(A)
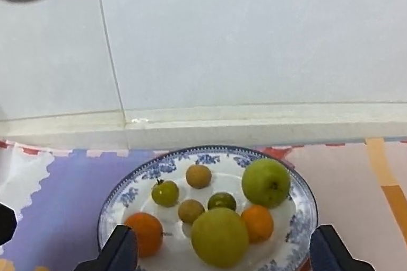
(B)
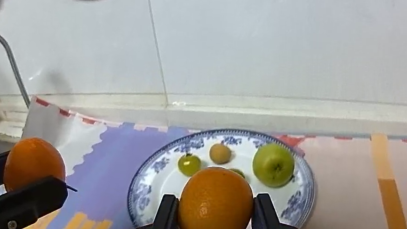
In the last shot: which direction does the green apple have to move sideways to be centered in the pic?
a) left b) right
a)
